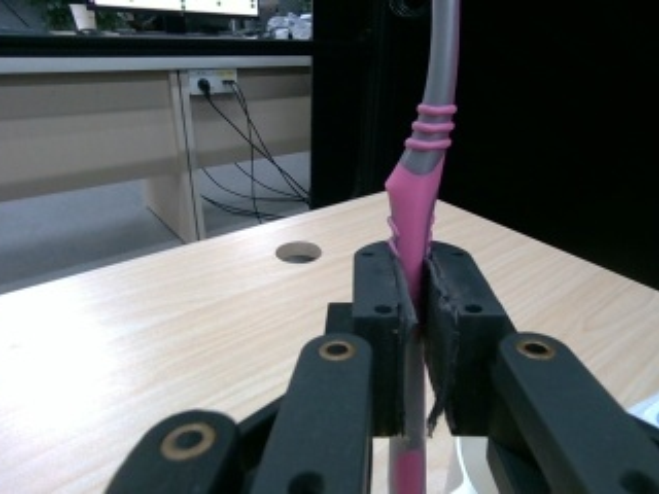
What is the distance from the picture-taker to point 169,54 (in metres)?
1.235

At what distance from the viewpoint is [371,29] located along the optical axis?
3.885 feet

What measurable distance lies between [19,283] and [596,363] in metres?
1.748

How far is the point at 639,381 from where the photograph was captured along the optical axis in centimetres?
31.8

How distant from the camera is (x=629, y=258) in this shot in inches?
29.26

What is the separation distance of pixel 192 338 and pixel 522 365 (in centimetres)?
33.2

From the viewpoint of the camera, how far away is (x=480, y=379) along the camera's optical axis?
76 millimetres

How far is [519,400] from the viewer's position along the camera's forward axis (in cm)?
6.0

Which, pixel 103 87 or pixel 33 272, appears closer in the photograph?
pixel 103 87

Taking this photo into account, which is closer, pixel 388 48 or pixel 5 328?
pixel 5 328

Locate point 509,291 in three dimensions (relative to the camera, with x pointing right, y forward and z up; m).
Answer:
(0.178, 0.425, -0.044)

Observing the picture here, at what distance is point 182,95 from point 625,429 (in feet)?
5.289

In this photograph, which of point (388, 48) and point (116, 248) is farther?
point (116, 248)

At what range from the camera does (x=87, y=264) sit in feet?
5.563

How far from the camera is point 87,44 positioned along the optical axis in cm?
109.9

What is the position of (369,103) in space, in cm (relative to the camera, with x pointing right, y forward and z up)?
(11.2, 121.9, 39.2)

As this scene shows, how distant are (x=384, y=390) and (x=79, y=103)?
5.065ft

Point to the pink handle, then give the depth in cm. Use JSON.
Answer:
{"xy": [410, 219], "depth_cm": 9.5}
